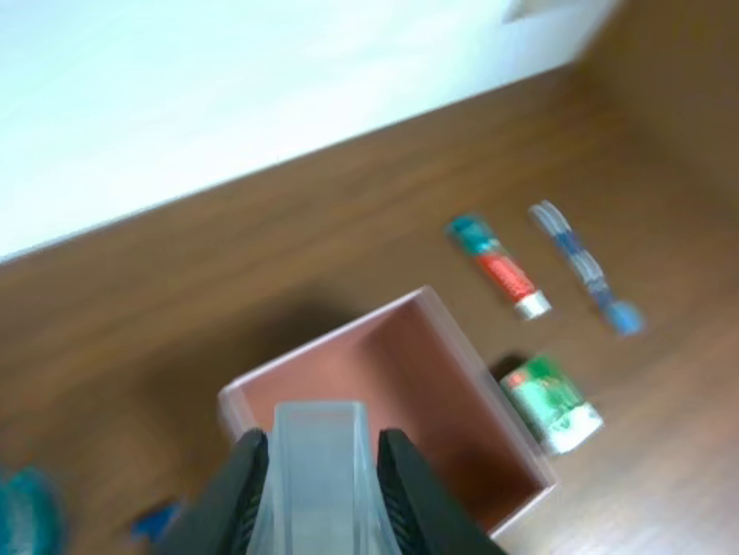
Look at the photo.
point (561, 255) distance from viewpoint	64.0 cm
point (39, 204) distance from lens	43.4 cm
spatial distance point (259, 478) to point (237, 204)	51.2 cm
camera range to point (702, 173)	77.1 cm
